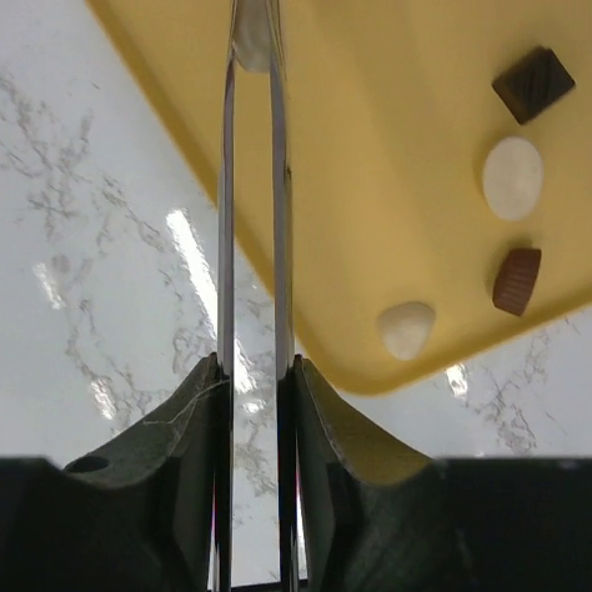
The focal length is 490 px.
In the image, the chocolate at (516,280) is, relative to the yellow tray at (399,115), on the right.
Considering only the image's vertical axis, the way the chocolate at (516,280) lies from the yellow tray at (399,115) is down.
